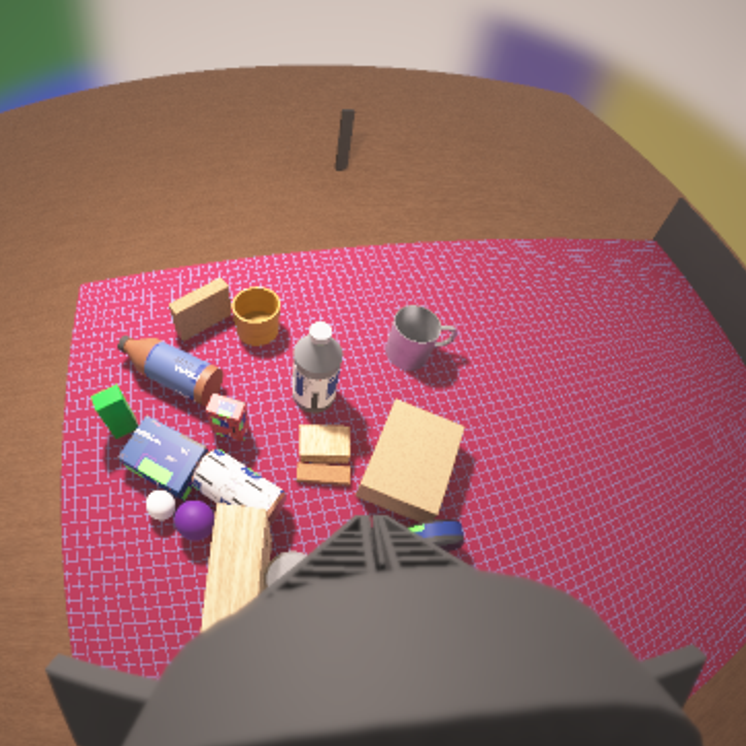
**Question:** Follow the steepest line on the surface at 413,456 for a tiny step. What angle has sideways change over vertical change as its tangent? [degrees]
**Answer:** 90°

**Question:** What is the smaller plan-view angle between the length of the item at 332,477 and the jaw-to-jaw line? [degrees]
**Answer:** 1°

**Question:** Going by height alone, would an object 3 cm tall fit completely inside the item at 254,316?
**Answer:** yes

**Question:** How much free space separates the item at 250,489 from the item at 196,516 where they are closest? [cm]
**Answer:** 1 cm

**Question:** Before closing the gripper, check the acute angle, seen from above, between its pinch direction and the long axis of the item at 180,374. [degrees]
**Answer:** 22°

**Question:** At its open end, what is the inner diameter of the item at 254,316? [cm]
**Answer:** 8 cm

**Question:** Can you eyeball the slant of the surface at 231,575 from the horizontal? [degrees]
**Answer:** 0°

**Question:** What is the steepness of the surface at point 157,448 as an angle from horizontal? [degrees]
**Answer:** 0°

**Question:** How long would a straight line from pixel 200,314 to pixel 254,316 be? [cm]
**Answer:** 10 cm

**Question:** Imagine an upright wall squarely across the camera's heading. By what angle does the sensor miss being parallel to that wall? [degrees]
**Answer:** 55°

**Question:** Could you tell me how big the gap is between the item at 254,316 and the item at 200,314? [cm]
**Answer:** 2 cm

